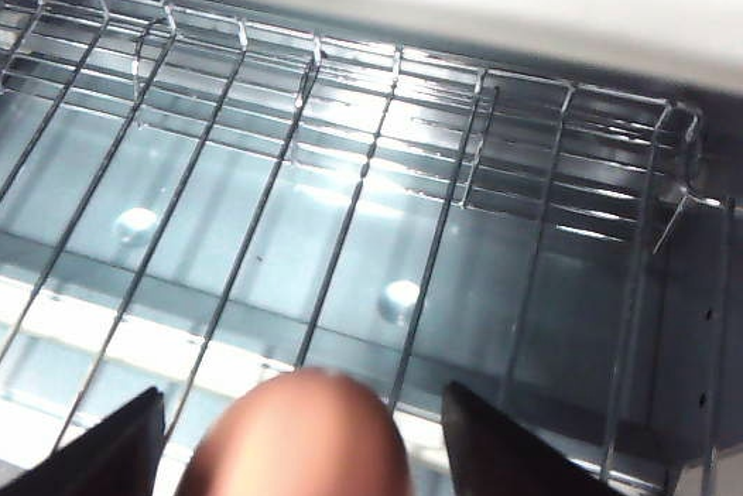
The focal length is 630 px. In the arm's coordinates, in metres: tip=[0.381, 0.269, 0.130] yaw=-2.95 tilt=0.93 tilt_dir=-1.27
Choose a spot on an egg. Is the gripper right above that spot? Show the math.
Egg: pixel (287, 489)
Spot straight below the gripper: (307, 405)
Error right in the picture: about -0.001 m
Error up in the picture: about -0.019 m
Picture right, in the arm's axes = (cos(yaw), sin(yaw)) = (cos(-2.95), sin(-2.95)) = (-0.982, -0.190)
Picture up, in the arm's axes = (-sin(yaw), cos(yaw)) = (0.190, -0.982)
Move = error right * picture right + error up * picture up = -0.001 * (-0.982, -0.190) + (-0.019) * (0.190, -0.982) = (-0.003, 0.019) m
Target = tip + move = (0.381, 0.269) + (-0.003, 0.019) = (0.378, 0.288) m
Distance to move = sqrt((-0.003)^2 + 0.019^2) = 0.019 m
Lined up (within 0.02 m)? 0.019 < 0.02, so yes
